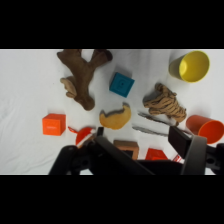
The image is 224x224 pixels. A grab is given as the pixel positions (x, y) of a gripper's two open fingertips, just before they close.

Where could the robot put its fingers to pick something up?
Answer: [[109, 79], [132, 90]]

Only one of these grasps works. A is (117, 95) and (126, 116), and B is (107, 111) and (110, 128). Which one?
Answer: B

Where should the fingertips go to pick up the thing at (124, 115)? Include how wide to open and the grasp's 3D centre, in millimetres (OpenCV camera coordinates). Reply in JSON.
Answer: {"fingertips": [[109, 129], [117, 107]], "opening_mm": 83, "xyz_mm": [3, 18, 424]}

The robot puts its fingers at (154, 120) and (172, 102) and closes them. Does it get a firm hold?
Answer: No

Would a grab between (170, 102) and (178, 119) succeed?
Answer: No

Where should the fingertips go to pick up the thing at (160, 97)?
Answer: [[159, 115], [178, 97]]

